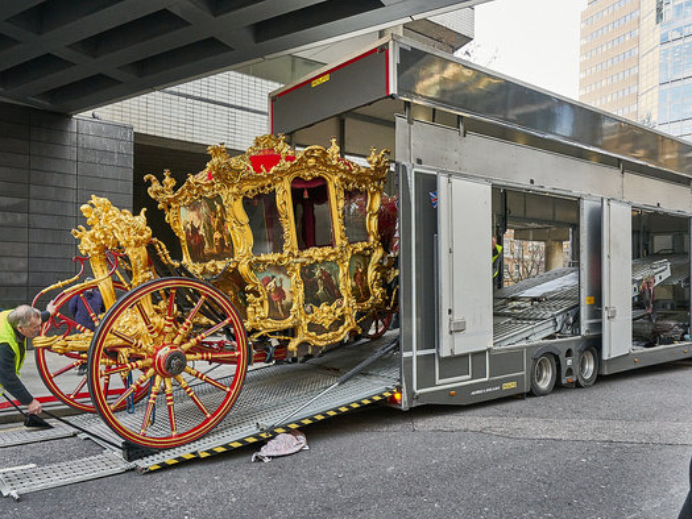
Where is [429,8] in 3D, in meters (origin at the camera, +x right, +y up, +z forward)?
(1.11, 3.36, 8.11)

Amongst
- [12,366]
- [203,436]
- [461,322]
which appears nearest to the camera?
[12,366]

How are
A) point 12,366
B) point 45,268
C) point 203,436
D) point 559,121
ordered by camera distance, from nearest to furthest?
point 12,366, point 203,436, point 559,121, point 45,268

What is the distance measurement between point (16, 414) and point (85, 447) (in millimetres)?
1681

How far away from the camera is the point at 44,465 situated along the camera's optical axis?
5224 millimetres

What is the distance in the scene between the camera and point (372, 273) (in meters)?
7.20

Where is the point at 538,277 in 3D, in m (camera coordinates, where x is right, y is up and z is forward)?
(3.91, -0.36, 12.43)

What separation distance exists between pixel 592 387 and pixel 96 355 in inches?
279

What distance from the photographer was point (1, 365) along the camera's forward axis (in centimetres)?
433

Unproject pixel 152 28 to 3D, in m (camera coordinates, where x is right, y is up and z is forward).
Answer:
(-2.84, 3.39, 8.67)

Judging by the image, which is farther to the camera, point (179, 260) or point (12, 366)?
point (179, 260)

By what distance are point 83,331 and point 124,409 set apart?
3.35ft

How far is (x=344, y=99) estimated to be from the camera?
6.93 meters

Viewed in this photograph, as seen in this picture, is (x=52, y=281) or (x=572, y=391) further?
(x=52, y=281)

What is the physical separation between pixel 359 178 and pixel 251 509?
12.9 feet

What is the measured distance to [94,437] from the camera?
5548mm

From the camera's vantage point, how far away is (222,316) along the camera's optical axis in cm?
614

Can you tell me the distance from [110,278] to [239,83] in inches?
404

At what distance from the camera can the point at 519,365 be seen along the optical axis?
25.4 feet

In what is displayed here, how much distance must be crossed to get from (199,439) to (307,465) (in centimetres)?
103

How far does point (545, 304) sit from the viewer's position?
31.6 ft

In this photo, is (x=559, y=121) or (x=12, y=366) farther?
(x=559, y=121)

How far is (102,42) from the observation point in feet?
29.9
